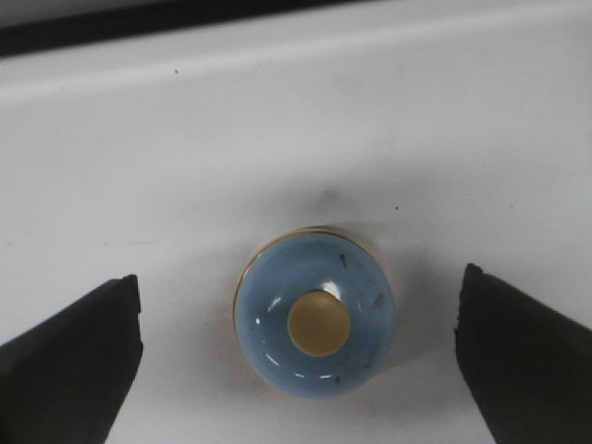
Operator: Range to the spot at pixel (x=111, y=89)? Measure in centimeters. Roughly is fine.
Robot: Around 20 centimeters.
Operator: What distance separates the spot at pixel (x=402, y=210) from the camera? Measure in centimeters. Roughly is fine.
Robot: Roughly 19 centimeters from the viewpoint.
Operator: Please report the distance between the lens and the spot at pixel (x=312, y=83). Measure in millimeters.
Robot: The camera is 200 millimeters from the spot at pixel (x=312, y=83).
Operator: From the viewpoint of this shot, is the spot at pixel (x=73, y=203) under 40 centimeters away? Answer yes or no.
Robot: yes
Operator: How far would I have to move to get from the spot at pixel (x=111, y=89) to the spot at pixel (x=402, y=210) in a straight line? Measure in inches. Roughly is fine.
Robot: ~5 inches
